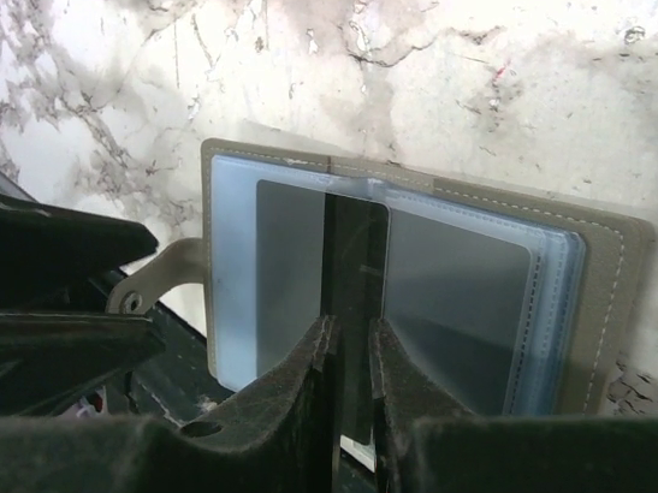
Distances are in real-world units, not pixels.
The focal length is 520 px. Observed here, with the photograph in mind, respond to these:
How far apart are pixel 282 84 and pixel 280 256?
0.214 feet

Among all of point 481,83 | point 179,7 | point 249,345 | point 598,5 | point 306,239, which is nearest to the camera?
point 598,5

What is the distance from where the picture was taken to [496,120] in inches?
5.39

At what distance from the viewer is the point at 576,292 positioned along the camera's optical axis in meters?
0.118

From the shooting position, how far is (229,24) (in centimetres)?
21.7

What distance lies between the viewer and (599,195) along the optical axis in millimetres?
120

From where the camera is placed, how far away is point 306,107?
19.1 centimetres

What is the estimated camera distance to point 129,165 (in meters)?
0.310

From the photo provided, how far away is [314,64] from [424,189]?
0.212ft

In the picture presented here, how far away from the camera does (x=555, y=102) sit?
4.90 inches

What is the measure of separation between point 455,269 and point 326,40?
3.63 inches

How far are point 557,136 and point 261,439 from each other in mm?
102

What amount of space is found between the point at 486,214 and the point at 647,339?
0.048 meters

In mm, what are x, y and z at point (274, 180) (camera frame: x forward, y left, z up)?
(182, 18, 22)

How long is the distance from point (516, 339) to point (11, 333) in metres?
0.133

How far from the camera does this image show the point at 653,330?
115 millimetres

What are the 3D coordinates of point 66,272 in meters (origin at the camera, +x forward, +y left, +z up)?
(0.186, 0.089, -0.009)

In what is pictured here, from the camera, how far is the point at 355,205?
16.3cm

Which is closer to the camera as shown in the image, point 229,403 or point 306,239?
point 229,403

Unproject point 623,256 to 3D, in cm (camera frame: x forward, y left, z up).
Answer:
(11.3, -6.7, -0.2)

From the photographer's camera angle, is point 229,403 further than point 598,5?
No

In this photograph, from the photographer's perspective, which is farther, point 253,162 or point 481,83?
point 253,162

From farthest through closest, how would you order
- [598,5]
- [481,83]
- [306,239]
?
[306,239]
[481,83]
[598,5]
